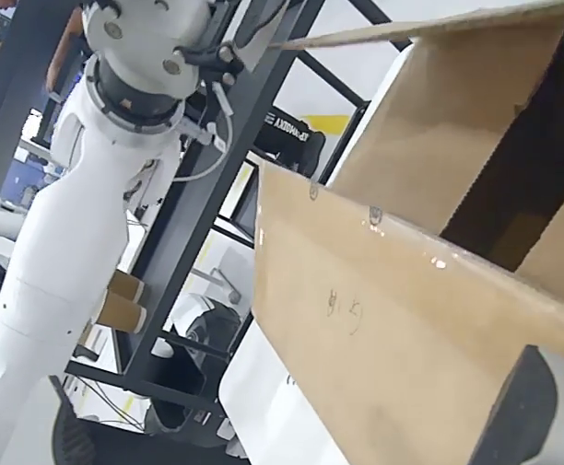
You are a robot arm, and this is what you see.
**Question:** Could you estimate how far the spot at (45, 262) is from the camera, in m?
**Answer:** ~0.388 meters

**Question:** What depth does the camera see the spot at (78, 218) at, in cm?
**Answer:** ~39.1 centimeters

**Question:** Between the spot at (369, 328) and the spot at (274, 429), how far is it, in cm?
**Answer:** ~40.0 centimeters

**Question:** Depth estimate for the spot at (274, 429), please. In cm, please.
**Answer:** ~52.3 centimeters

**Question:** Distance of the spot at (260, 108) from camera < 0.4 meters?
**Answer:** no

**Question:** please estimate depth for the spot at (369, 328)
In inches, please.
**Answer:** ~7.2 inches

